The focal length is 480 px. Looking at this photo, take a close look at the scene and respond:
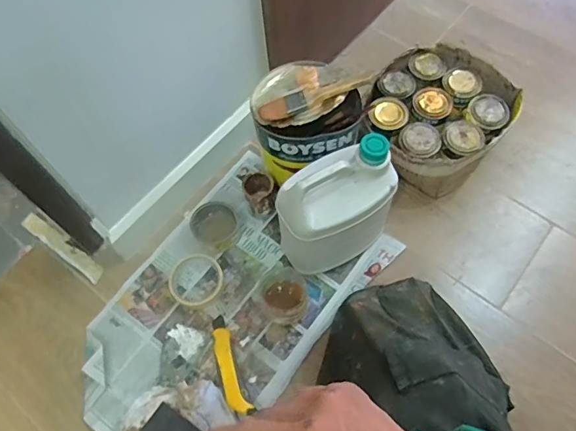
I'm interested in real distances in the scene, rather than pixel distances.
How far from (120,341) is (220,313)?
165 mm

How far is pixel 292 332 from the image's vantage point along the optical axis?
0.77 m

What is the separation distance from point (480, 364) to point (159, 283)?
51.7 centimetres

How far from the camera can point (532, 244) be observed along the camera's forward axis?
2.698 ft

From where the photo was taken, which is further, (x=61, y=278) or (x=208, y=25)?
(x=61, y=278)

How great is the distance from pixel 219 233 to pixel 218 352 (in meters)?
0.20

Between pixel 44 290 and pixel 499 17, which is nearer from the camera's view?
pixel 44 290

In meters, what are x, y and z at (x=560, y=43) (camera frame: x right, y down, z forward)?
(0.580, -0.366, 1.016)

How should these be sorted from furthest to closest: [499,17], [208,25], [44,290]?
[499,17], [44,290], [208,25]

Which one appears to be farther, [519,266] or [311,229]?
[519,266]

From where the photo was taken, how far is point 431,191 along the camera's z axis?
877mm

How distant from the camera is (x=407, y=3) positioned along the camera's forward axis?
3.673 feet

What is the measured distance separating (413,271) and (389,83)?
35.0 centimetres

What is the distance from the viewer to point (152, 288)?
81.0 cm

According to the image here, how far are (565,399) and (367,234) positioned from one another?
1.294 ft

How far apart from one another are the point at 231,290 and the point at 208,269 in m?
0.06

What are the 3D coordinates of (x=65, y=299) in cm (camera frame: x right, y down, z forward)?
(-37.7, 14.4, 81.1)

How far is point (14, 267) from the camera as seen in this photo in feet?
2.81

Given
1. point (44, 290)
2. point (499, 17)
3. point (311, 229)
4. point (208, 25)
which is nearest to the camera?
point (311, 229)

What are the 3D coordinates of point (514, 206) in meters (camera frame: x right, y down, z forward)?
(0.411, -0.015, 0.858)

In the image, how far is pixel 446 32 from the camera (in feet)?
3.45

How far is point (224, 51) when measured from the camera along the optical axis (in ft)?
2.54

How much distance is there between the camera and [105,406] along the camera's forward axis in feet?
2.35
